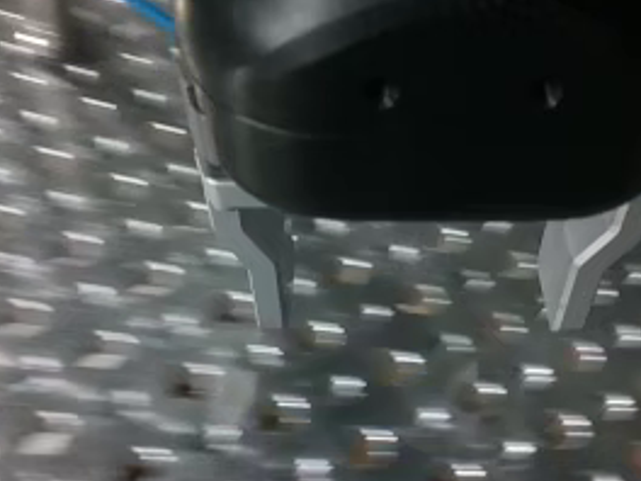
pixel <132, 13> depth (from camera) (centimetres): 22.6
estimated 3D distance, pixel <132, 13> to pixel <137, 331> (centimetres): 10.8
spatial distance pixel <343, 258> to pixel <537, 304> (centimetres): 5.0
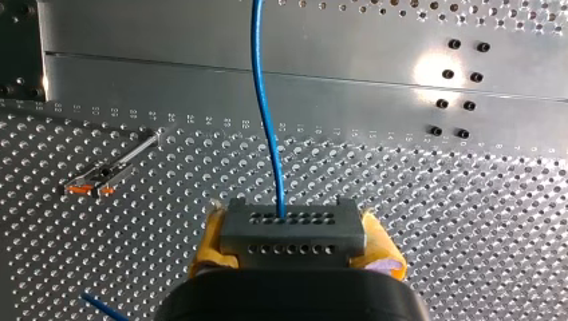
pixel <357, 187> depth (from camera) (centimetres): 46.0
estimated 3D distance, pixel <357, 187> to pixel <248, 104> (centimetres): 15.4
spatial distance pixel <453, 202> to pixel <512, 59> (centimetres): 16.4
